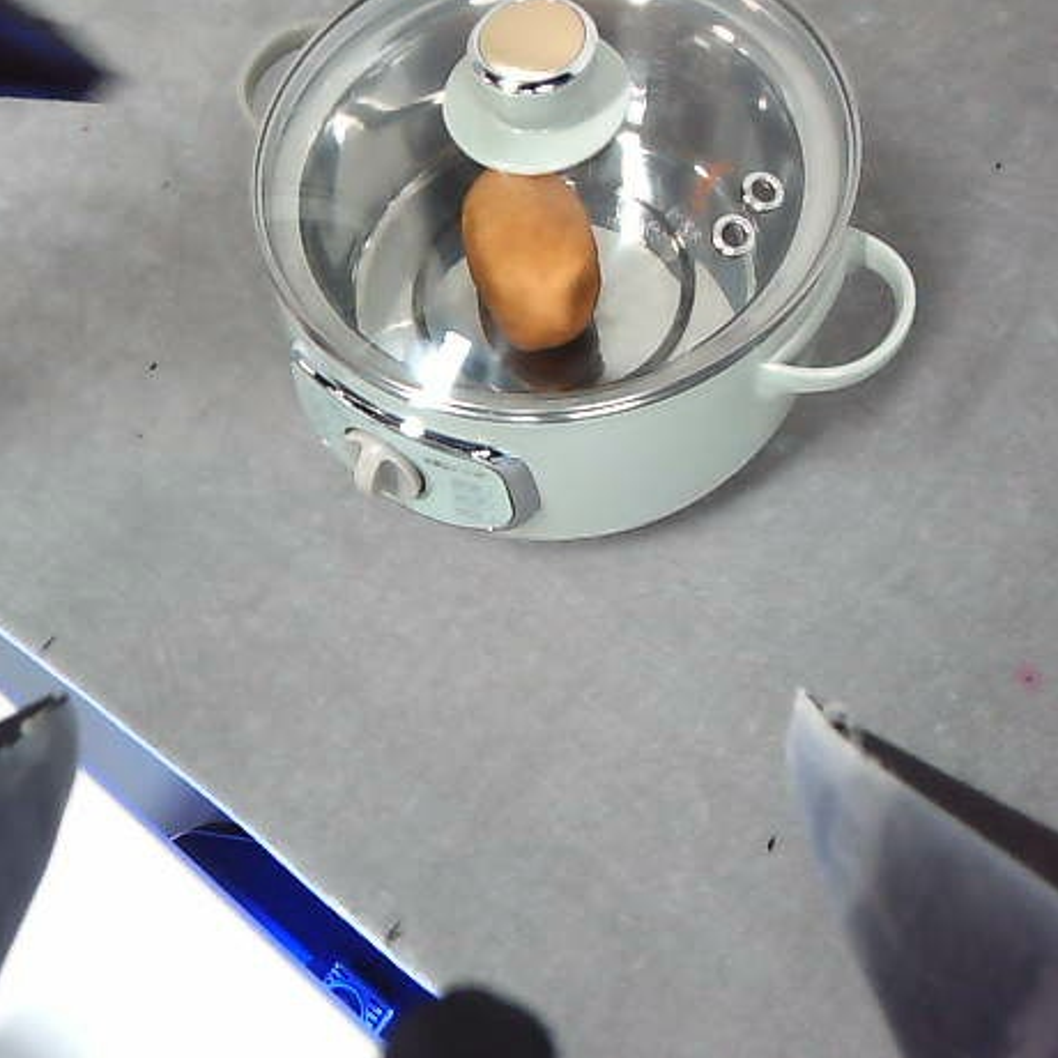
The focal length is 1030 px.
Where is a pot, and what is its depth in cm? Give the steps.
Location: (624, 472)
Opposite edges: (284, 312), (861, 163)
Size in pixels = √((861 - 284)² + (312 - 163)²) = 596 px
Physical size ≈ 23.0 cm
Distance = focal length · physical size / size in pixels = 1030 · 23.0 / 596 = 39.7 cm
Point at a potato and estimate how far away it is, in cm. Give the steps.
Location: (530, 256)
Opposite edges: (470, 269), (597, 248)
Size in pixels = √((597 - 470)² + (269 - 248)²) = 129 px
Physical size ≈ 5.5 cm
Distance = focal length · physical size / size in pixels = 1030 · 5.5 / 129 = 43.9 cm
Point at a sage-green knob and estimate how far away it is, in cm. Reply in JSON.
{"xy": [530, 70], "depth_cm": 36.1}
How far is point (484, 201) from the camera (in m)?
0.439
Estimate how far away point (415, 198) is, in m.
0.523
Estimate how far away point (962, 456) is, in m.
0.489
